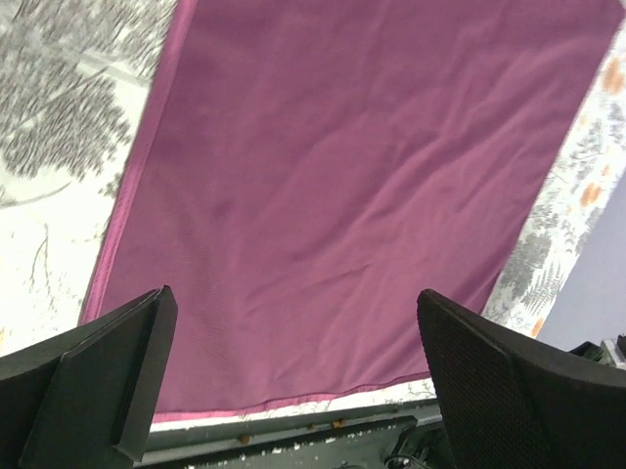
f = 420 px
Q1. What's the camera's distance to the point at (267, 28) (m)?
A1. 0.226 meters

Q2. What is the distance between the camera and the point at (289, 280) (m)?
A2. 0.306 meters

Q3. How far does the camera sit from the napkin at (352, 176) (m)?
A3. 0.309 meters

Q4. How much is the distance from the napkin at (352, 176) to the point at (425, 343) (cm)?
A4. 18.8 centimeters

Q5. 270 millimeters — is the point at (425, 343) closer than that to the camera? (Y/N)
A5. Y

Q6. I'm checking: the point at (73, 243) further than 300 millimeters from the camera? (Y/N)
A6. N

